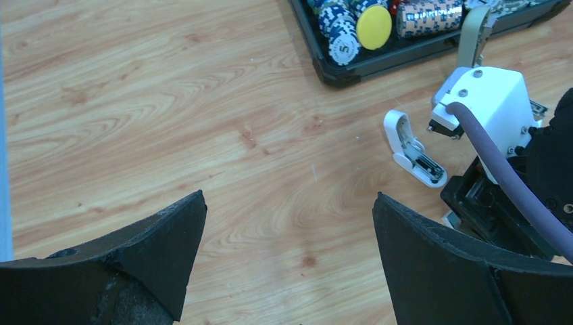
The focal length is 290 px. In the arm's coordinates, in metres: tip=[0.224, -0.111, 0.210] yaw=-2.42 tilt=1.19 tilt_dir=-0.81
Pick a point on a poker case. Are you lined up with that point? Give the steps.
Poker case: pixel (405, 52)
Where the gripper would land if lowered straight down: (304, 231)
Gap right in the image: about 0.122 m
Gap up in the image: about 0.205 m
Image right, in the arm's axes = (cos(yaw), sin(yaw)) = (cos(-2.42), sin(-2.42)) = (-0.751, -0.661)
Image up, in the arm's axes = (-sin(yaw), cos(yaw)) = (0.661, -0.751)
Move = gap right * image right + gap up * image up = 0.122 * (-0.751, -0.661) + 0.205 * (0.661, -0.751) = (0.044, -0.235) m
Target = tip + move = (0.224, -0.111) + (0.044, -0.235) = (0.268, -0.346) m
Distance to move = sqrt(0.044^2 + (-0.235)^2) = 0.239 m
Lined up (within 0.02 m)? 0.239 >= 0.02, so no
